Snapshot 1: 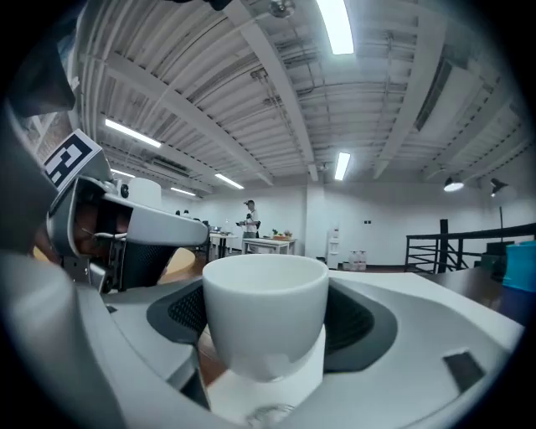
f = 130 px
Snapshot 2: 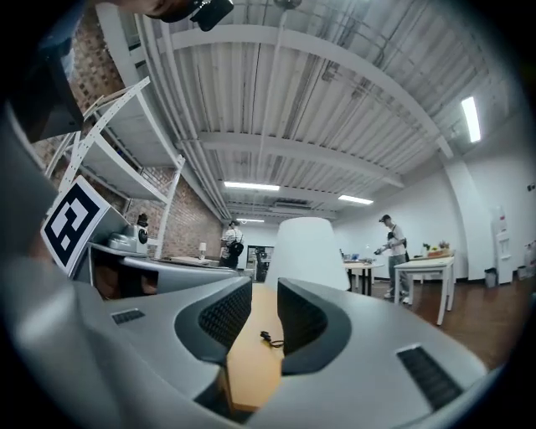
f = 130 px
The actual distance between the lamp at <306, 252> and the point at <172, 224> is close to 2.48 m.
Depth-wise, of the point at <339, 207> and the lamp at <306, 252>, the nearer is the lamp at <306, 252>.
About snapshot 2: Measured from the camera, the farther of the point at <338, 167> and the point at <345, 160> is the point at <338, 167>.
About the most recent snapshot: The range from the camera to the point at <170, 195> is 1.09 m.
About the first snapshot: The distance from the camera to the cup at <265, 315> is 0.06 m.
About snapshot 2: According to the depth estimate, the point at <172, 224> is 1.94 m from the camera.
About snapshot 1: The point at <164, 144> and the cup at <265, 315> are 3.91 m apart.
